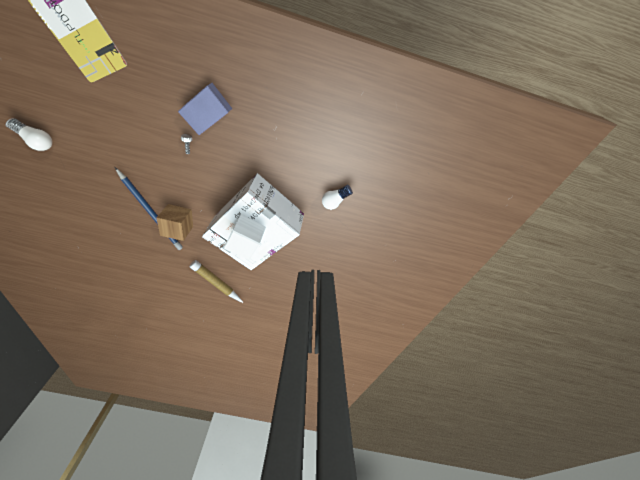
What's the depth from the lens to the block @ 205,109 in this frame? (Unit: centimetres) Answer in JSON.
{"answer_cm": 30.6}
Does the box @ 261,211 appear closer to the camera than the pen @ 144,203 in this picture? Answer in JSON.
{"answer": true}
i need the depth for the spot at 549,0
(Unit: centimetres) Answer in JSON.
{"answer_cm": 86.8}
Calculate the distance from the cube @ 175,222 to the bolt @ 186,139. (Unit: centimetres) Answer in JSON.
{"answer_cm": 11.7}
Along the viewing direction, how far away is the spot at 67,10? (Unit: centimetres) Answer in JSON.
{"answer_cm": 27.2}
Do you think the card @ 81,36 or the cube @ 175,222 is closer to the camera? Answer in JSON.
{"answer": "card"}
